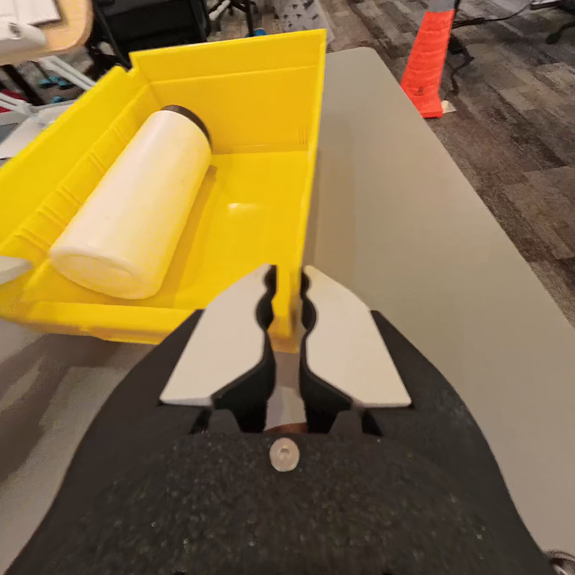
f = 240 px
Of the point at (142, 59) and the orange cone at (428, 62), the lower depth value goes to the point at (142, 59).
Straight-line distance, the orange cone at (428, 62) to the point at (429, 233): 170.0 cm.
The distance separating the point at (303, 4) and the point at (562, 567) is roughly 245.4 cm.
Relative to the camera, the point at (373, 321) sits at a depth of 8.9 cm.
The point at (373, 321) and the point at (537, 443) sit about 14.4 cm from each other.
From where the picture was taken, the point at (324, 214) is about 25.0 cm away.
